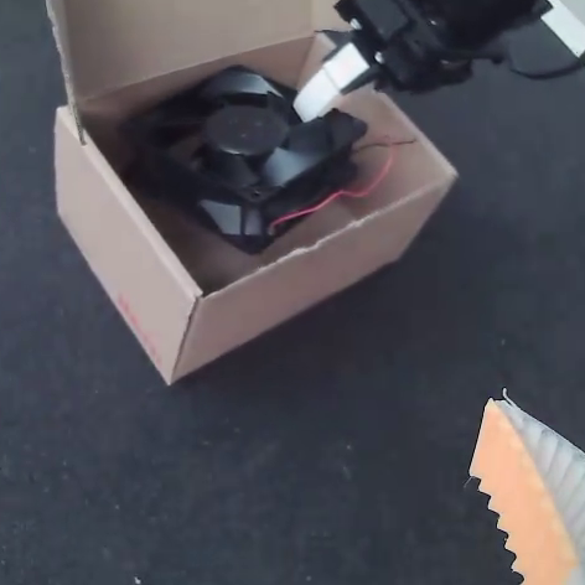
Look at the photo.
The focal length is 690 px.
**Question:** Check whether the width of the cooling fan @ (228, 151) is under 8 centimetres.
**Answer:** no

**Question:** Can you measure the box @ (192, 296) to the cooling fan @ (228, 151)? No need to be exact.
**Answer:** 9 centimetres

